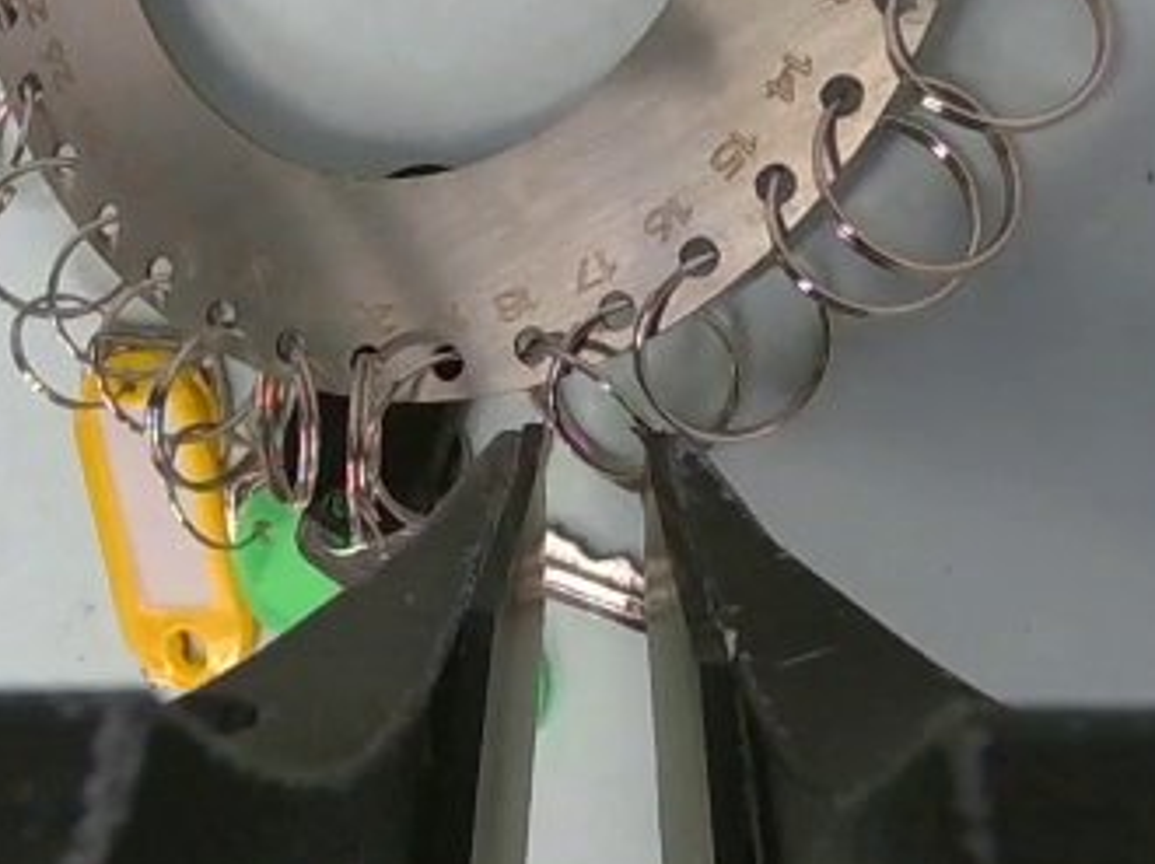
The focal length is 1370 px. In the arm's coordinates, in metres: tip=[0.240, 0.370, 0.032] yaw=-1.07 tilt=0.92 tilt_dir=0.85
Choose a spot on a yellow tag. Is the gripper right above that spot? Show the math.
Yellow tag: pixel (152, 526)
Spot straight below the gripper: (667, 435)
Error right in the image ≈ -0.080 m
Error up in the image ≈ -0.017 m
Image right, in the arm's axes = (cos(yaw), sin(yaw)) = (cos(-1.07), sin(-1.07)) = (0.480, -0.877)
Image up, in the arm's axes = (-sin(yaw), cos(yaw)) = (0.877, 0.480)
Move = error right · image right + error up · image up = -0.080 · (0.480, -0.877) + (-0.017) · (0.877, 0.480) = (-0.053, 0.062) m
New position = tip + move = (0.240, 0.370) + (-0.053, 0.062) = (0.187, 0.432) m
Distance to move = √((-0.053)² + 0.062²) = 0.082 m
Lined up (within 0.02 m)? 0.082 ≥ 0.02, so no
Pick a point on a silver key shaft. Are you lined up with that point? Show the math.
Silver key shaft: pixel (596, 582)
Spot straight below the gripper: (667, 435)
Error right in the image ≈ -0.009 m
Error up in the image ≈ -0.019 m
Image right, in the arm's axes = (cos(yaw), sin(yaw)) = (cos(-1.07), sin(-1.07)) = (0.480, -0.877)
Image up, in the arm's axes = (-sin(yaw), cos(yaw)) = (0.877, 0.480)
Move = error right · image right + error up · image up = -0.009 · (0.480, -0.877) + (-0.019) · (0.877, 0.480) = (-0.021, -0.001) m
New position = tip + move = (0.240, 0.370) + (-0.021, -0.001) = (0.219, 0.369) m
Distance to move = √((-0.021)² + (-0.001)²) = 0.021 m
Lined up (within 0.02 m)? 0.021 ≥ 0.02, so no
